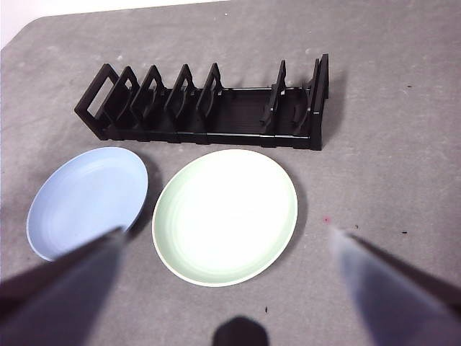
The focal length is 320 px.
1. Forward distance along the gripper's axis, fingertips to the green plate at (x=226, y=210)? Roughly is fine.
~305 millimetres
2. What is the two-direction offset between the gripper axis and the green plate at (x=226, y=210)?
left by 14 millimetres; down by 146 millimetres
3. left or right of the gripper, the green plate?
left
